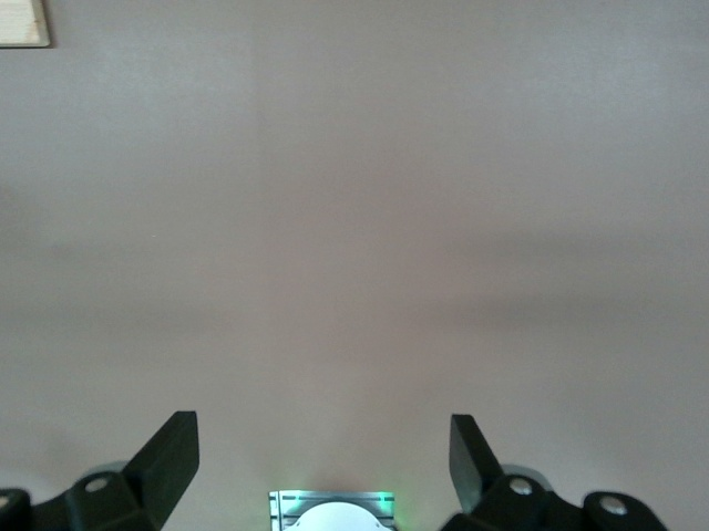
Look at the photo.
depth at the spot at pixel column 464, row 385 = 60.3 cm.
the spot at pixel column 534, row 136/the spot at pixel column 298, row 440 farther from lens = The spot at pixel column 298, row 440.
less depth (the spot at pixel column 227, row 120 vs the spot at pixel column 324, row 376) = The spot at pixel column 227, row 120.
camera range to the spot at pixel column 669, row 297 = 56.1 cm.
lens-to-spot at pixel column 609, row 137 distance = 50.4 cm.
